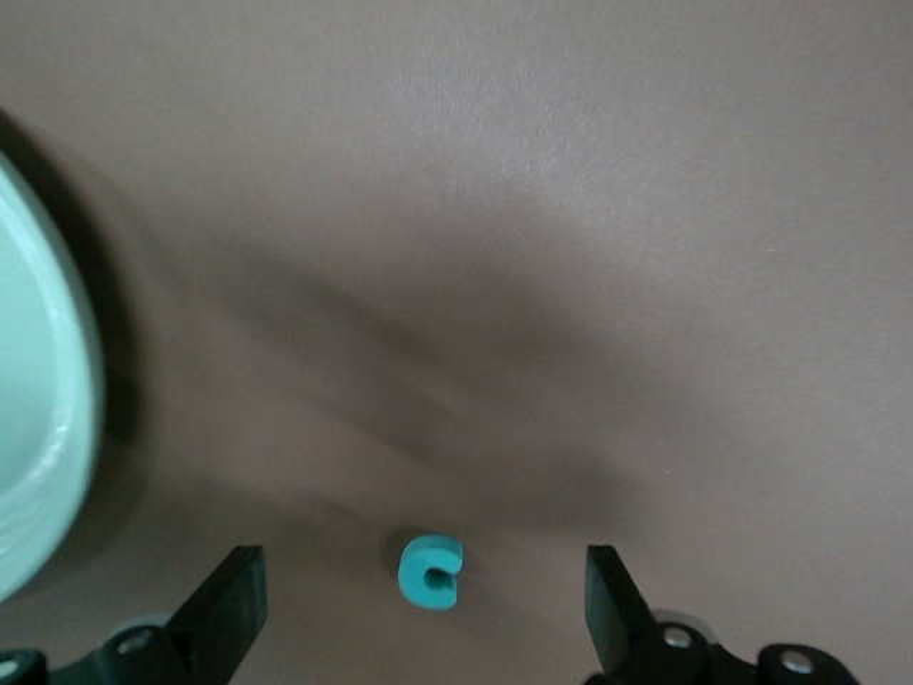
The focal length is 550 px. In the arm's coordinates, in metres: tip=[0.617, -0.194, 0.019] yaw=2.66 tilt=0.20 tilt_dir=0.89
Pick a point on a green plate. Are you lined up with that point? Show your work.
Green plate: pixel (49, 341)
Where the gripper would land: (434, 502)
Error right in the picture ~ -0.121 m
Error up in the picture ~ 0.061 m
Picture right, in the arm's axes = (cos(yaw), sin(yaw)) = (cos(2.66), sin(2.66)) = (-0.886, 0.463)
Picture up, in the arm's axes = (-sin(yaw), cos(yaw)) = (-0.463, -0.886)
Move = error right * picture right + error up * picture up = -0.121 * (-0.886, 0.463) + 0.061 * (-0.463, -0.886) = (0.079, -0.110) m
New position = tip + move = (0.617, -0.194) + (0.079, -0.110) = (0.696, -0.304) m
Distance to move = sqrt(0.079**2 + (-0.110)**2) = 0.135 m
Lined up (within 0.02 m)? 0.135 >= 0.02, so no
